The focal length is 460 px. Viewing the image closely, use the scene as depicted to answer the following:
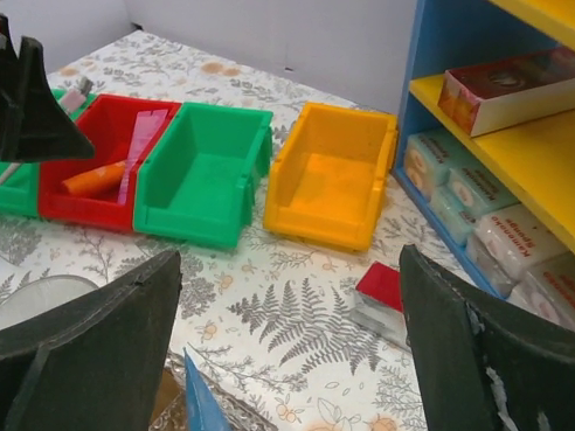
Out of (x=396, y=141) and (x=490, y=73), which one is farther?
(x=396, y=141)

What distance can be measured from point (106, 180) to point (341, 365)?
14.04 inches

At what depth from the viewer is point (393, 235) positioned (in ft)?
1.747

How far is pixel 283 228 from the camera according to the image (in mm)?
505

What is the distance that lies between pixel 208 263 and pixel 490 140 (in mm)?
315

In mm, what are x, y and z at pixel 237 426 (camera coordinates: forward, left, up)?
(287, 31, -131)

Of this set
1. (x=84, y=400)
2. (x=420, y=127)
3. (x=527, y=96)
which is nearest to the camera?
(x=84, y=400)

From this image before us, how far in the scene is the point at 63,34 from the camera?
864 mm

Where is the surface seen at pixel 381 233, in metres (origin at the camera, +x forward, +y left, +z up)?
(0.536, -0.110, -0.020)

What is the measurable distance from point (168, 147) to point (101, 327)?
0.483 m

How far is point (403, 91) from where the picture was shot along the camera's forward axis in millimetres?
517

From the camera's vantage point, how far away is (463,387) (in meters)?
0.095

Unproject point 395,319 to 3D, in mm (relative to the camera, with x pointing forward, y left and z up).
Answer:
(418, -98, -94)

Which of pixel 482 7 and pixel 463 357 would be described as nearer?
pixel 463 357

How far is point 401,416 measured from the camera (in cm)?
39.3

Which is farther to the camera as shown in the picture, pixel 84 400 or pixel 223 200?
pixel 223 200

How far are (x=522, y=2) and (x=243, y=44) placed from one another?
1.897ft

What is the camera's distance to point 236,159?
624mm

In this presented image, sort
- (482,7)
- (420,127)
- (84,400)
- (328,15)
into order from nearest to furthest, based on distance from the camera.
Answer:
1. (84,400)
2. (482,7)
3. (420,127)
4. (328,15)

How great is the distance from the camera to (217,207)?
1.861ft

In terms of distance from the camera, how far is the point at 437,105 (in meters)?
0.462

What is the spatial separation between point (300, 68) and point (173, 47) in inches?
10.58

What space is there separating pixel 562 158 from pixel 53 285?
0.433m
